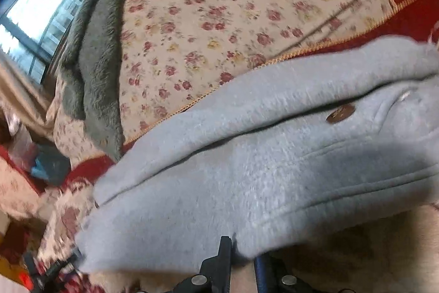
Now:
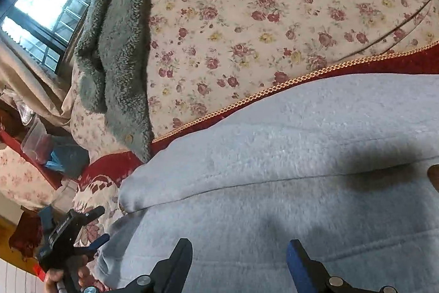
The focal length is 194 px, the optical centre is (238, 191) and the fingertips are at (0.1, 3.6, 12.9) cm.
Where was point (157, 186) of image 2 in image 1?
[121, 177]
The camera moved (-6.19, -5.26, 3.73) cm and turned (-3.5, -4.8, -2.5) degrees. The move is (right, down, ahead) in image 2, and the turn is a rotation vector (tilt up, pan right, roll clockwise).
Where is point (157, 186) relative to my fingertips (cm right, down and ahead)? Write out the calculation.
Match in image 1: (121, 177)
Lens distortion: too large to triangulate
Estimated depth ≈ 32.9 cm
Right of the camera ≈ -14.7 cm
Down from the camera ≈ -0.9 cm
Offset = (right, down, depth) - fingertips = (-14.7, -0.9, 32.9) - (0.1, 3.6, 12.9) = (-14.8, -4.5, 20.0) cm
Between the fingers? no
